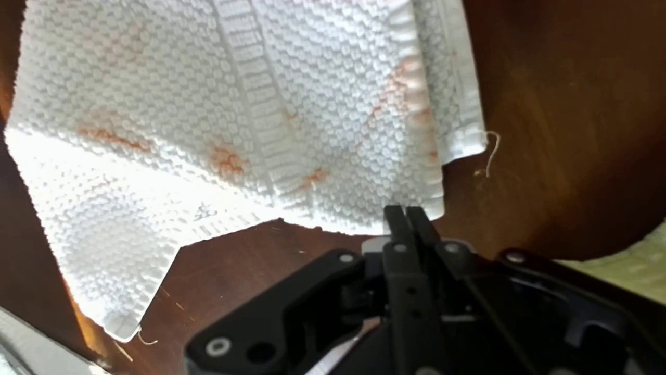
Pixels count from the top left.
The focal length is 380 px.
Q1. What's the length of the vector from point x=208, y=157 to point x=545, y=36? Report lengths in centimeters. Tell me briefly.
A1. Point x=208, y=157 and point x=545, y=36 are 14.4 centimeters apart.

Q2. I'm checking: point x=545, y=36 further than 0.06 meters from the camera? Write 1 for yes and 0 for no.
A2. 1

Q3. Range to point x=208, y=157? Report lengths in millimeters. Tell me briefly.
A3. Seen from the camera, point x=208, y=157 lies at a depth of 167 millimeters.

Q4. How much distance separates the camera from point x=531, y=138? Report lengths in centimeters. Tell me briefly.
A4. Along the camera's viewing axis, point x=531, y=138 is 16.2 centimeters out.

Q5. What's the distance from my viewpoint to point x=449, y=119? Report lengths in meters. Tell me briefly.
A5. The distance from the camera to point x=449, y=119 is 0.159 meters.

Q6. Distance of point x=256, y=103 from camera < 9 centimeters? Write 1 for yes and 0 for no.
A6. 0

